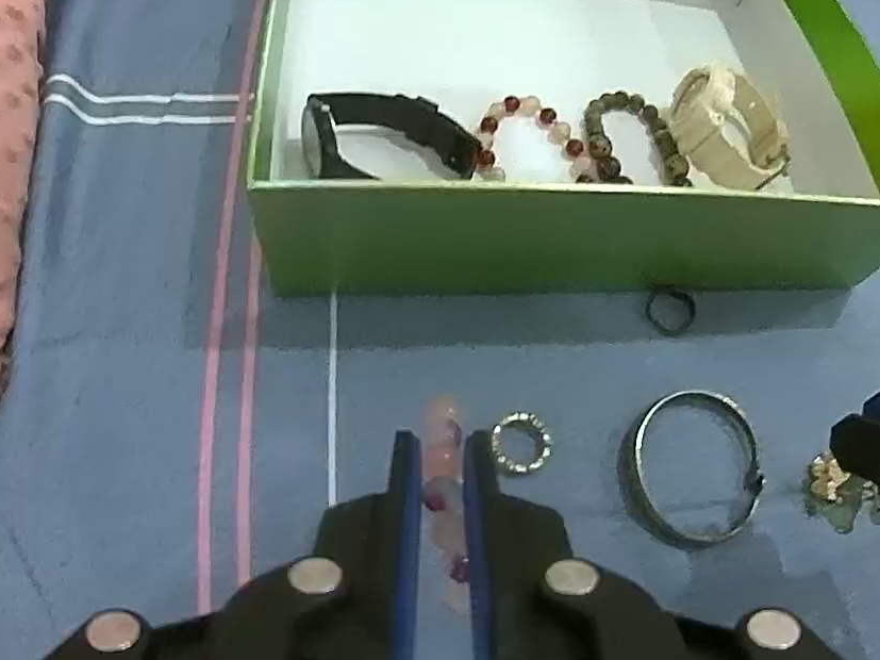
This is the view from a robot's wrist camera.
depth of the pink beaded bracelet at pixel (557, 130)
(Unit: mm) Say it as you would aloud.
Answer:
Two hundred ninety-two millimetres
